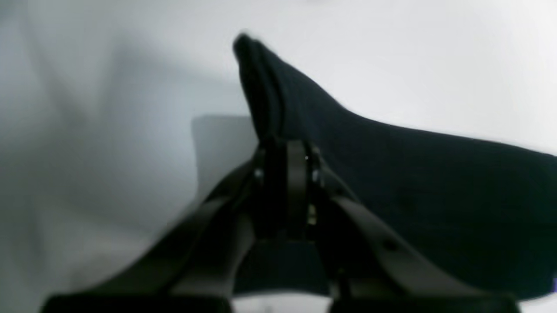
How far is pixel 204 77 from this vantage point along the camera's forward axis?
21.1cm

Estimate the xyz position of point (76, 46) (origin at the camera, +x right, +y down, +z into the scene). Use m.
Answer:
(-0.173, -0.094, 0.195)

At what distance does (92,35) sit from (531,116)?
44.2 centimetres

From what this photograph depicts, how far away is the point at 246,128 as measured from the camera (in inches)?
8.47

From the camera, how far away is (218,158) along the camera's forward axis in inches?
8.24

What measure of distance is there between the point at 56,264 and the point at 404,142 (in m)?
0.30

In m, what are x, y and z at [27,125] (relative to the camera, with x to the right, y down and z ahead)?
(-0.204, -0.026, 0.184)

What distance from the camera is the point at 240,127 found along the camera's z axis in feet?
0.70

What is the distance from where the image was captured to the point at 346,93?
22.9 centimetres

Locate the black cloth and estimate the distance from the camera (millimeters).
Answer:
[434, 182], 208 millimeters

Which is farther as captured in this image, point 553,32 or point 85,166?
point 553,32

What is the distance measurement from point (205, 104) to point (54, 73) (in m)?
0.12

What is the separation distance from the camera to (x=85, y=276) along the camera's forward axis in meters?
0.18

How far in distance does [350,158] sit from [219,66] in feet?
0.47

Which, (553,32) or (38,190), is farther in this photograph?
(553,32)

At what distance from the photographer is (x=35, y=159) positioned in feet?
0.61

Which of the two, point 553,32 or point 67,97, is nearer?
point 67,97

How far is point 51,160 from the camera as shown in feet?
0.61
